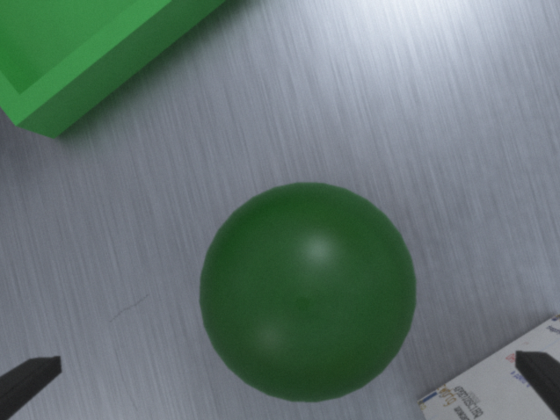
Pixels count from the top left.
1. Q: lateral offset of the ball from the end effector's fingertips. (in cm) Number only. Use signs: + is left.
-0.5
2. Horizontally speaking, is the spot at pixel (228, 307) right of the tool tip?
Nope.
3. What vertical jog, in the end effector's frame, puts the fingertips in line with the ball? (in cm) Number only. Positive means up.
+1.4
4. In gripper-forward terms, how far away is the ball from the tips? (in cm) Number only.
0.9
5. Could you tell me the side and height adjustment to line the gripper up with the spot at pixel (64, 130)? (in cm) Number only. Positive means left and up.
(+9.2, +5.5)
